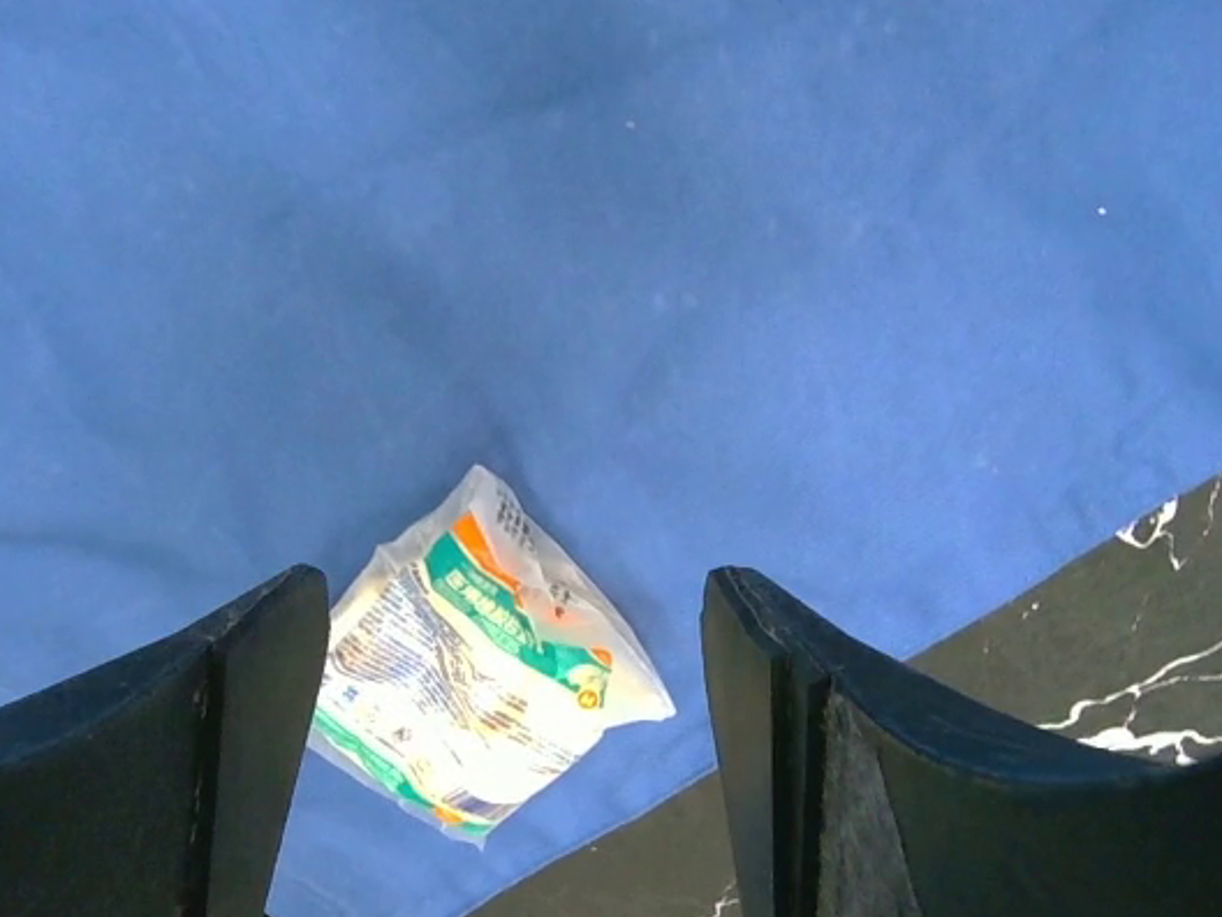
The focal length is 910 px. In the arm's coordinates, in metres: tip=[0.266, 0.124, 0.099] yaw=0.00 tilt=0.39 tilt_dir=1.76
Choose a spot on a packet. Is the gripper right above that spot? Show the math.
Packet: at (480, 668)
Going straight down, the gripper lands at: (544, 390)
Offset right in the picture: about -0.015 m
Offset up in the picture: about -0.070 m
Picture right, in the arm's axes = (cos(yaw), sin(yaw)) = (cos(0.00), sin(0.00)) = (1.000, 0.000)
Picture up, in the arm's axes = (-sin(yaw), cos(yaw)) = (0.000, 1.000)
Move = offset right * picture right + offset up * picture up = -0.015 * (1.000, 0.000) + (-0.070) * (0.000, 1.000) = (-0.015, -0.070) m
Goal = tip + move = (0.266, 0.124) + (-0.015, -0.070) = (0.251, 0.054) m
Distance to move = sqrt((-0.015)^2 + (-0.070)^2) = 0.072 m
Lined up (within 0.02 m)? 0.072 >= 0.02, so no
